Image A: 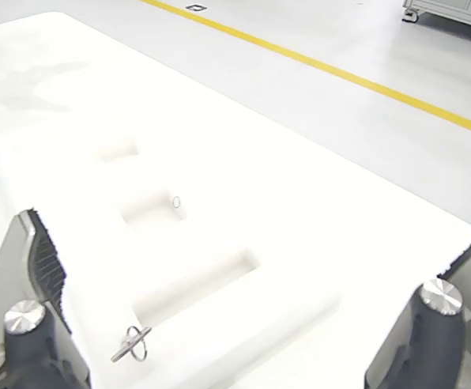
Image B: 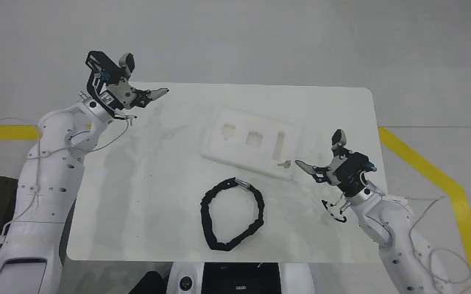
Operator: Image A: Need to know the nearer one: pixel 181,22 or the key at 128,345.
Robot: the key at 128,345
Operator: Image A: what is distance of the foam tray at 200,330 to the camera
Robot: 24.9 cm
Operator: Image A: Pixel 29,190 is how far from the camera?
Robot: 32.2 cm
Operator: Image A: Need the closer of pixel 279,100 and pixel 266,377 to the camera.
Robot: pixel 266,377
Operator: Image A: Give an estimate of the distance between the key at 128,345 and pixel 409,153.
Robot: 152.0 cm
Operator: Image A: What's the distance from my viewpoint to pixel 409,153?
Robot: 151.8 cm
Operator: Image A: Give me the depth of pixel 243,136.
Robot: 41.6 cm
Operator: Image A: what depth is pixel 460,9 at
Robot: 245.2 cm
